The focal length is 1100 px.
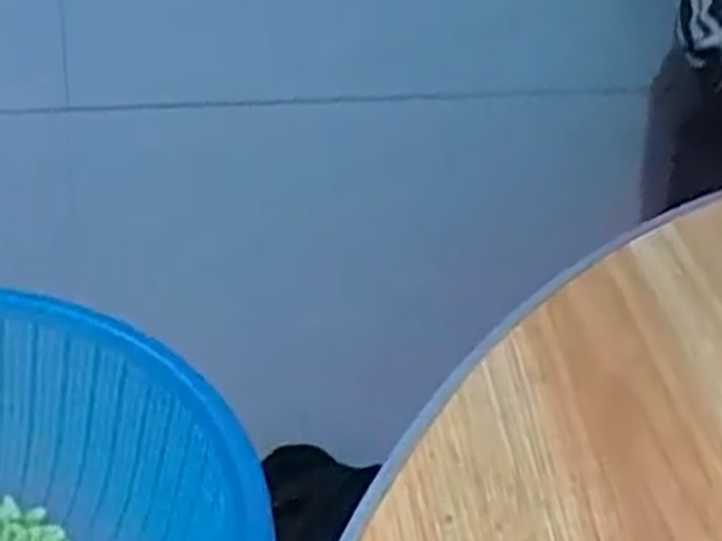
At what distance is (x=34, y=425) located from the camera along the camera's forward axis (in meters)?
0.71

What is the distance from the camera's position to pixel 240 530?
2.128 ft

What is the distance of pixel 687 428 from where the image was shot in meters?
0.45

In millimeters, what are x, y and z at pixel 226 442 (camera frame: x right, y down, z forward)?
(-78, 100, 652)

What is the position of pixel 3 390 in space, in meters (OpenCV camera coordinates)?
(-0.227, 0.076, 0.712)

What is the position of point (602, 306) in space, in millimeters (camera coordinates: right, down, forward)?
(111, 16, 505)

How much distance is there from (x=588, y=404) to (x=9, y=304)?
1.243ft

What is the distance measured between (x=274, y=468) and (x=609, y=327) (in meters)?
0.73

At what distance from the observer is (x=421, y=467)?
16.23 inches

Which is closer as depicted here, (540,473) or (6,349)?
(540,473)

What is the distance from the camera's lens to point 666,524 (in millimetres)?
400

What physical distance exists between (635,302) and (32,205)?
820mm

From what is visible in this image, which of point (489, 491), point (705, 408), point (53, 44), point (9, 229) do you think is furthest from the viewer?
point (9, 229)

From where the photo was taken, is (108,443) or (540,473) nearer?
(540,473)

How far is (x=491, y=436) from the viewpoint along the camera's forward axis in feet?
1.40

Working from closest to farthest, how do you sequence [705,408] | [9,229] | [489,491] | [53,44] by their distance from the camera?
[489,491] < [705,408] < [53,44] < [9,229]

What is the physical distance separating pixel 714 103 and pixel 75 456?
1.938ft

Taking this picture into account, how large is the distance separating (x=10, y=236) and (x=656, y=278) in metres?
0.90

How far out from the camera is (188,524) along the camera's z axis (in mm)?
664

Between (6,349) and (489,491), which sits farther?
(6,349)

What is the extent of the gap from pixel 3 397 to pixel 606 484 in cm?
43.3

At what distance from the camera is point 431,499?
0.40 m

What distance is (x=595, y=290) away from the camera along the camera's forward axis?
0.52 m
